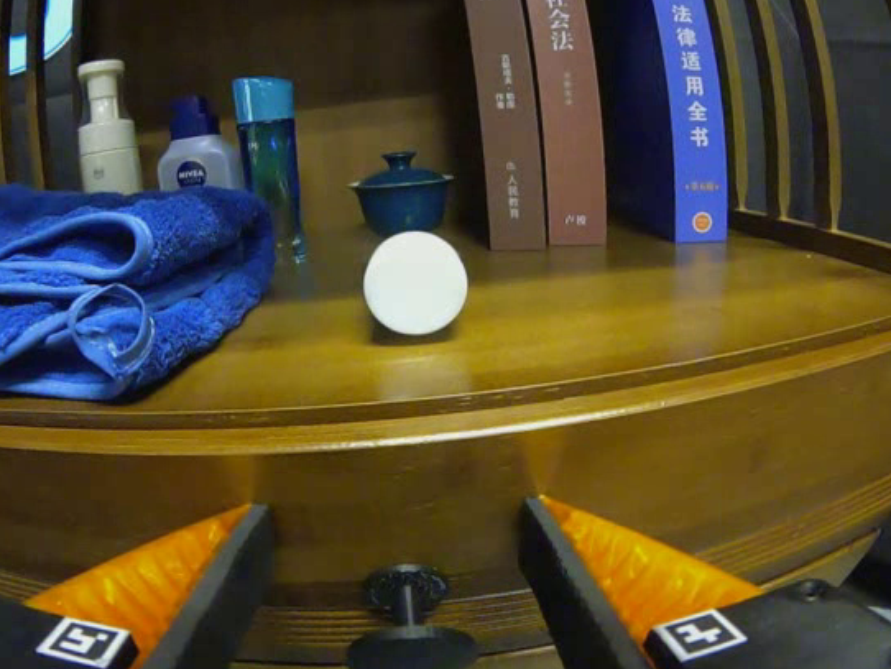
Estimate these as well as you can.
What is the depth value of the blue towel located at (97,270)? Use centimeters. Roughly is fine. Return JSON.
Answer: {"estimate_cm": 16}
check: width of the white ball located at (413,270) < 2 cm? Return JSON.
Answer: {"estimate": false}
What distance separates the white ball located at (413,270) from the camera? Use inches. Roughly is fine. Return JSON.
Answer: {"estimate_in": 7}
